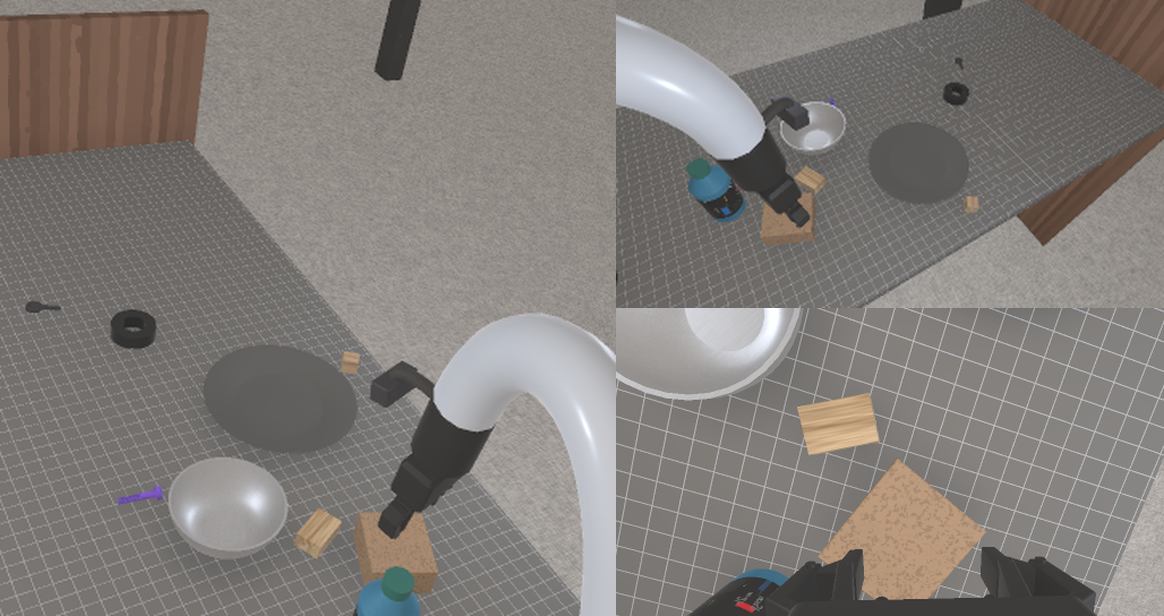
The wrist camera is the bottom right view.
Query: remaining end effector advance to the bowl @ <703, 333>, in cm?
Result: 7.7 cm ahead.
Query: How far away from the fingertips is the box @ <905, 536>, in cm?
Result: Close to 3.6 cm.
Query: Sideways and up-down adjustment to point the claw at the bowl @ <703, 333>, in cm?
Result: Needs 14.3 cm left and 13.0 cm up to point at the bowl @ <703, 333>.
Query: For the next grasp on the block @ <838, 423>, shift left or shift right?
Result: Left.
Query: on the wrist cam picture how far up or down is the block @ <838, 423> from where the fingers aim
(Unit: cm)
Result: Shift 7.1 cm up to line up.
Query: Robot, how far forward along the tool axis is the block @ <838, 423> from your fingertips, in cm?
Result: 5.8 cm forward.
